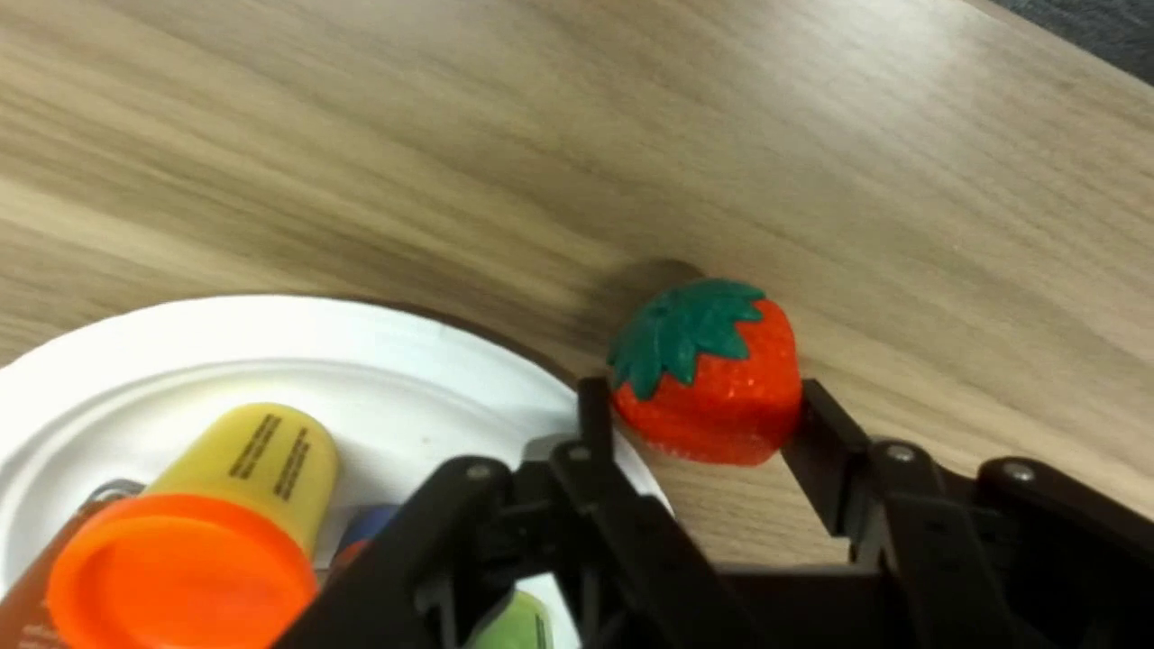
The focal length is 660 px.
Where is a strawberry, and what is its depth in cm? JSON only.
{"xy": [703, 354], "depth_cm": 14.3}
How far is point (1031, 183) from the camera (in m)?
0.169
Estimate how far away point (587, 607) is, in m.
0.106
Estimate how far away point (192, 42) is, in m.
0.144
